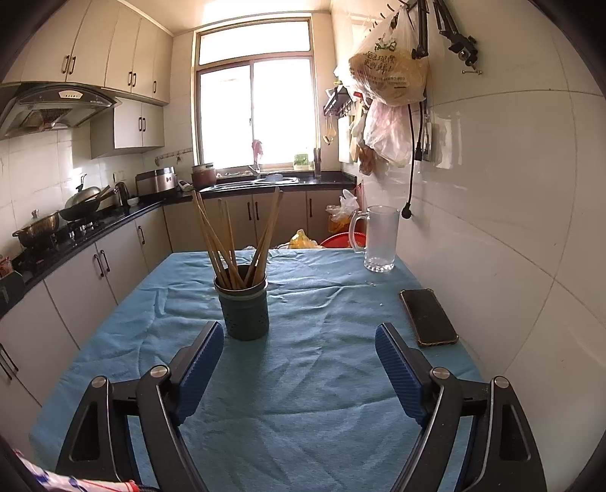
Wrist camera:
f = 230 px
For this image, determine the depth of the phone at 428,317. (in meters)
0.375 m
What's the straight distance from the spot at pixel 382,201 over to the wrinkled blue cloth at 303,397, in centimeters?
96.4 cm
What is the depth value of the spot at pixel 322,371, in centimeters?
30.2 cm
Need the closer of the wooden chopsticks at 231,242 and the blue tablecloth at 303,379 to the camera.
the blue tablecloth
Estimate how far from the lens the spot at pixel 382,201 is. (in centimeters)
101.8 cm
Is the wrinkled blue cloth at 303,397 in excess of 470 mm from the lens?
no
